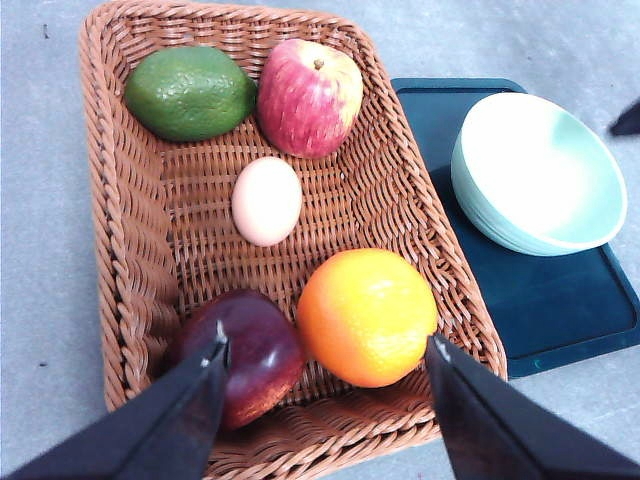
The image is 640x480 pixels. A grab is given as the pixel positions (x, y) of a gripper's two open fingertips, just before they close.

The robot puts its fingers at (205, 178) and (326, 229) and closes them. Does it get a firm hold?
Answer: Yes

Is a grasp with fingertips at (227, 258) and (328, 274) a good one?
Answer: No

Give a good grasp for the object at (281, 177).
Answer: [[213, 204], [310, 223]]

